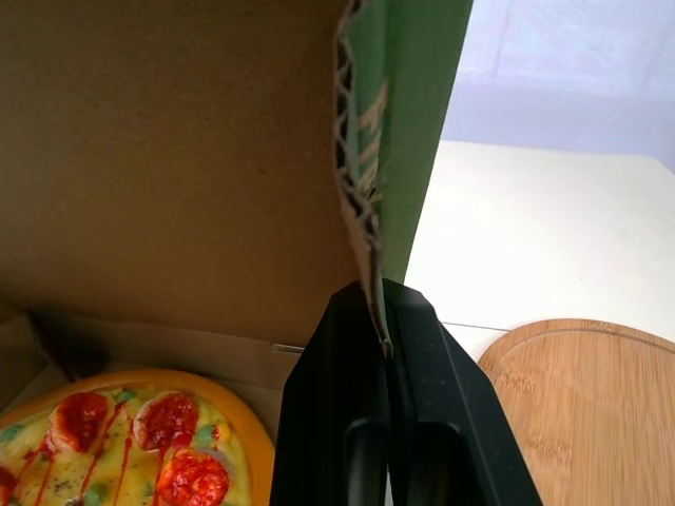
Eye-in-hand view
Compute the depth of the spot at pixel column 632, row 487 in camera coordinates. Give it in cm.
Around 21.7 centimetres.
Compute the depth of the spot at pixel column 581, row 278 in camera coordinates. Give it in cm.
Around 37.2 centimetres.
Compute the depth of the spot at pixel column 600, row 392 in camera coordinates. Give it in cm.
Around 26.6 centimetres.
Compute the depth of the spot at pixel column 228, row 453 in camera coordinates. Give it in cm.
Around 20.4 centimetres.
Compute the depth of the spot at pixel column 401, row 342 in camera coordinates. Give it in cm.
Around 6.7 centimetres.
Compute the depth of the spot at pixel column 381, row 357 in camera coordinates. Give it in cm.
Around 6.6 centimetres.
